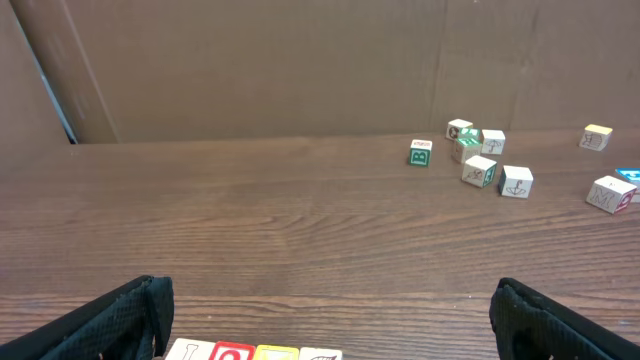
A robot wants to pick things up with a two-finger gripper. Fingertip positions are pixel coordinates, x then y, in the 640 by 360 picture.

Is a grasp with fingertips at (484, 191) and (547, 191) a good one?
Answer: Yes

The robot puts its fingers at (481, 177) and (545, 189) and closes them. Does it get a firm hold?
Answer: No

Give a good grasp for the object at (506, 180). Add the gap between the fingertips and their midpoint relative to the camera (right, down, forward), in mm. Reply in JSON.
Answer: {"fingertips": [[492, 185], [534, 189]], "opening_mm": 49, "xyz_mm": [247, 9, 416]}

